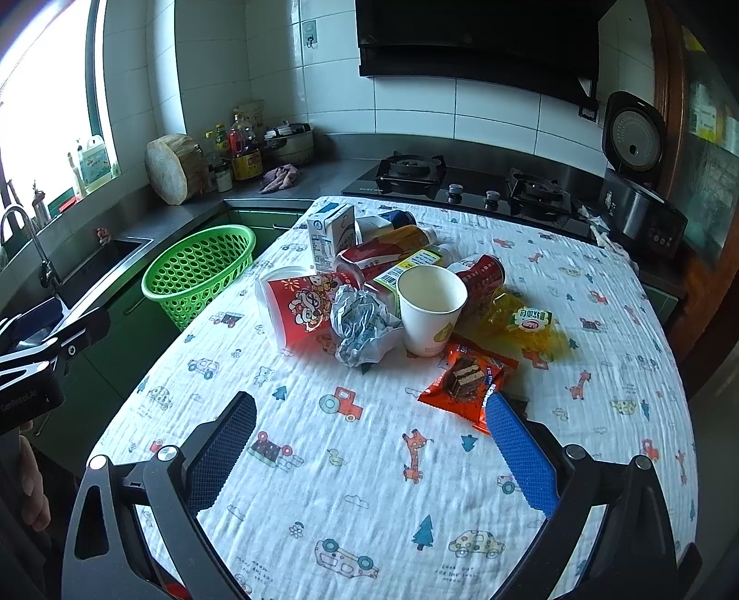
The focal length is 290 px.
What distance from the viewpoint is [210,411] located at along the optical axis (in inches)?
10.62

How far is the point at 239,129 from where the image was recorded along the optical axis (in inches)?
32.83

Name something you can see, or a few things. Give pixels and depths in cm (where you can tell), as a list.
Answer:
- orange snack wrapper (467, 379): 24.9 cm
- white paper cup (432, 309)
- tipped red cup (300, 307): 29.6 cm
- cartoon-print tablecloth (351, 485): 21.6 cm

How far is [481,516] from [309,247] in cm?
48.5

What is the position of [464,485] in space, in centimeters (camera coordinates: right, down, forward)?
(8.5, 15.1, 20.7)

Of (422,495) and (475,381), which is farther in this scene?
(475,381)

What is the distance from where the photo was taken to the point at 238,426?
9.0 centimetres

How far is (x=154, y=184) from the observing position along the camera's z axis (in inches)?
34.65

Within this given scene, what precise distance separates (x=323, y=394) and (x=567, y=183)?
45.29 inches

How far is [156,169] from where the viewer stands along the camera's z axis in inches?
31.60

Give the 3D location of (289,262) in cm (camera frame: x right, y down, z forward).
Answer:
(-13.6, -9.0, 47.5)

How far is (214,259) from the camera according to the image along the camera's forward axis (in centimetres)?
62.6

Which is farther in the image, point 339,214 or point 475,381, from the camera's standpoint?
point 339,214

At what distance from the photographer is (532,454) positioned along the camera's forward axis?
69mm

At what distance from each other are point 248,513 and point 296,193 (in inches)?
32.27

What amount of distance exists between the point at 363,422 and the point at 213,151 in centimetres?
121.3

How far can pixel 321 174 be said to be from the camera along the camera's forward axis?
0.937m

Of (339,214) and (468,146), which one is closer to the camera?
(339,214)
